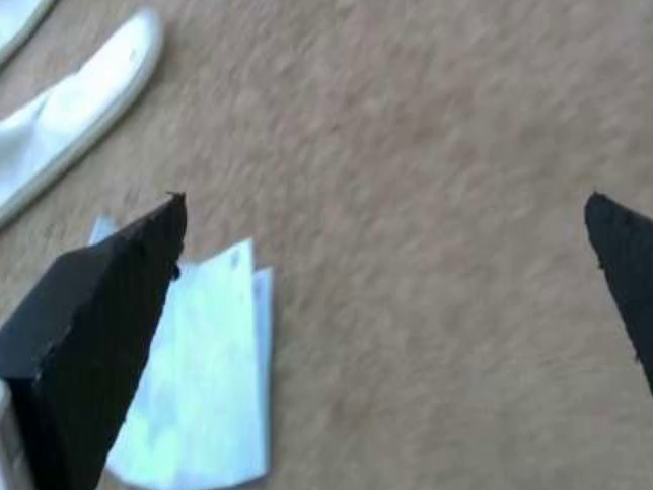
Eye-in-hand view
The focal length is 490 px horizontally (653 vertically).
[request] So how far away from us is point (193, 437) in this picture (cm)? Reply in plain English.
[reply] The camera sees point (193, 437) at a depth of 22.4 centimeters.
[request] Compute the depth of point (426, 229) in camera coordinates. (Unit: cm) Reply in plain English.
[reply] In camera coordinates, point (426, 229) has a depth of 22.3 centimeters.
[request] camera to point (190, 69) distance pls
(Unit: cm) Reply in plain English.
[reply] The depth of point (190, 69) is 36.0 centimeters.
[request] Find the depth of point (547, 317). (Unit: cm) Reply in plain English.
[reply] Point (547, 317) is at a depth of 18.5 centimeters.
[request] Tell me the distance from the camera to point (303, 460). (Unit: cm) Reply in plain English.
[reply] Relative to the camera, point (303, 460) sits at a depth of 20.6 centimeters.
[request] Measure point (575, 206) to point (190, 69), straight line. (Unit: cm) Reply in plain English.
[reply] The distance from point (575, 206) to point (190, 69) is 27.5 centimeters.
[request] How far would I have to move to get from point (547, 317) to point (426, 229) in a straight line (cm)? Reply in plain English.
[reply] The segment joining point (547, 317) and point (426, 229) has a length of 6.1 centimeters.
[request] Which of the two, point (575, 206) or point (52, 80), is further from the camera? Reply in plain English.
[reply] Comparing point (52, 80) and point (575, 206), the more distant object is point (52, 80).
